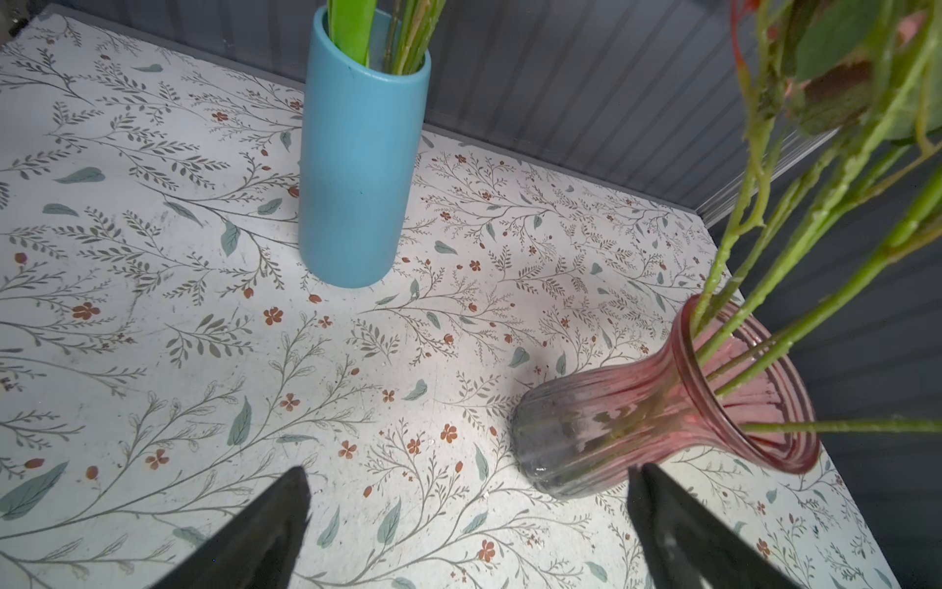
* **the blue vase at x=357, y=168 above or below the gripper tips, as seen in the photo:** Above.
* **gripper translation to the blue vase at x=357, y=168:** Left: 8 cm, then up: 6 cm, then forward: 18 cm.
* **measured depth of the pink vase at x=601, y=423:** 24 cm.
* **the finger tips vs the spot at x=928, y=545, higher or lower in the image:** Higher.
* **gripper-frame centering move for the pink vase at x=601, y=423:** Right: 10 cm, then down: 10 cm.
